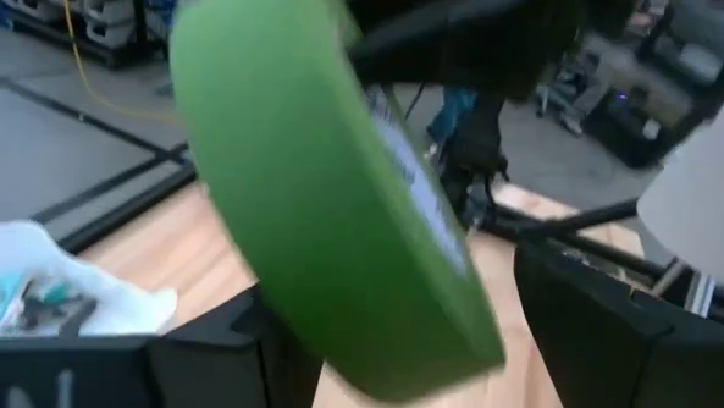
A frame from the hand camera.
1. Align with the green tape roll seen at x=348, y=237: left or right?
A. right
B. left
B. left
